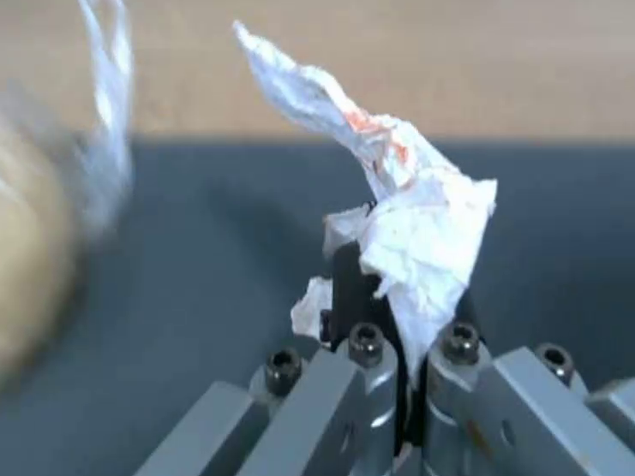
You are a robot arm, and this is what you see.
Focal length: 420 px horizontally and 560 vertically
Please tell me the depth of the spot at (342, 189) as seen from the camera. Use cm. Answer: approximately 19cm
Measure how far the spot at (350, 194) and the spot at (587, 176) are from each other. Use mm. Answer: approximately 115mm
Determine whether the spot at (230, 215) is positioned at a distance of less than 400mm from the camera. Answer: yes
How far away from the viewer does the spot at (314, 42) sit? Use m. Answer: approximately 0.25m
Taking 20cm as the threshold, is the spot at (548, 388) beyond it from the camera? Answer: no
